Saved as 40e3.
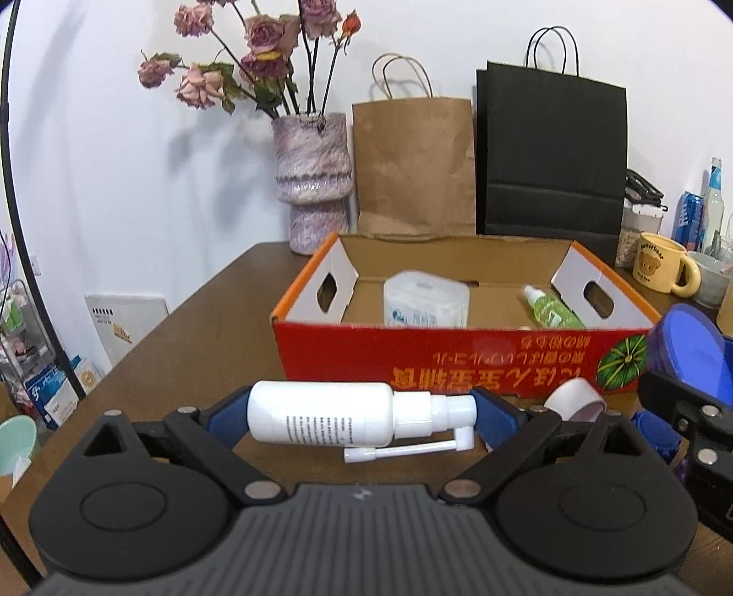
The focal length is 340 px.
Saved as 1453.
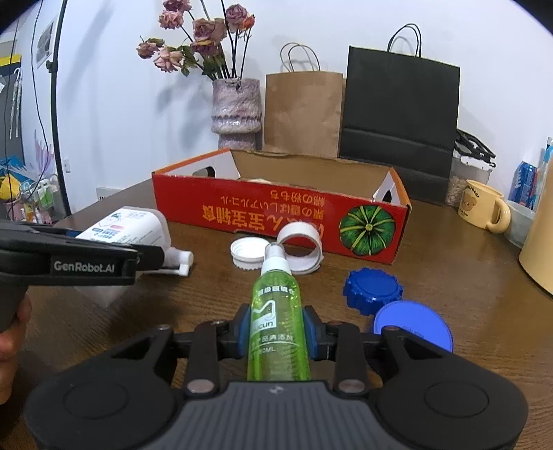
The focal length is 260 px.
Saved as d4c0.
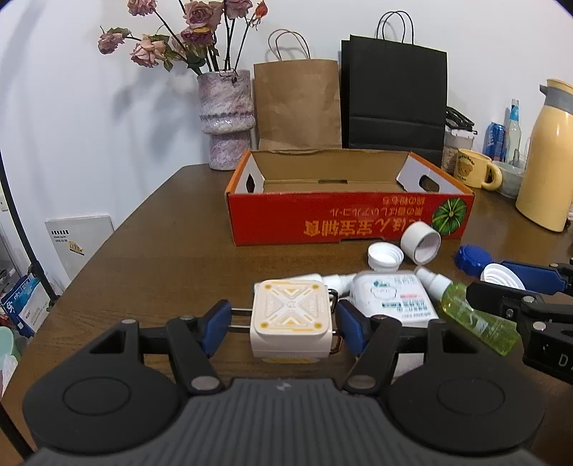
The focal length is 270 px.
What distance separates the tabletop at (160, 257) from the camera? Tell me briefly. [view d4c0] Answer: Roughly 12.6 inches.
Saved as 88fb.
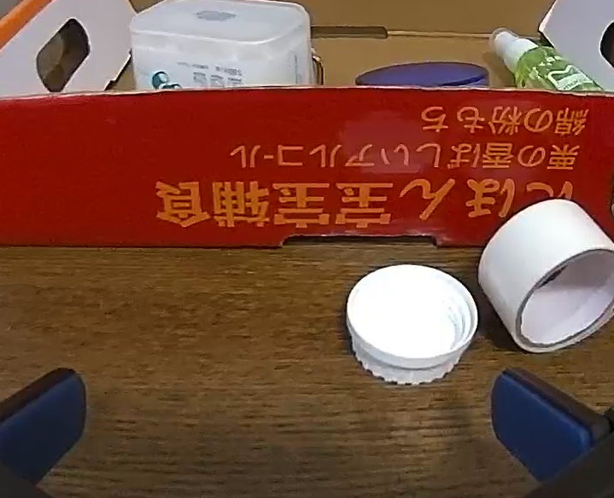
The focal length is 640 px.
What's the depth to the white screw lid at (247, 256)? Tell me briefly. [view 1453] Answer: The camera is 9.9 inches from the white screw lid at (247, 256).
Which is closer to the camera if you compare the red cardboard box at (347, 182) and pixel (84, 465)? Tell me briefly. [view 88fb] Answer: It's pixel (84, 465).
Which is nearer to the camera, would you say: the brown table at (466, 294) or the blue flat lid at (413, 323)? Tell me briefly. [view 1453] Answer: The blue flat lid sits closer.
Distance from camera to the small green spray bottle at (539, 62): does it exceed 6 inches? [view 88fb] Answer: yes
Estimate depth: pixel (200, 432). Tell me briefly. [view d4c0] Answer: Pixel (200, 432) sits about 1.6 inches away.
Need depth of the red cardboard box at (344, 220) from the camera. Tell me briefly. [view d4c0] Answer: Somewhere near 12.5 inches.
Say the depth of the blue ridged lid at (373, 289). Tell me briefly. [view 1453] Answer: 8.2 inches.
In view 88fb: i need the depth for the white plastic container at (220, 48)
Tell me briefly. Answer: It's about 8.1 inches away.
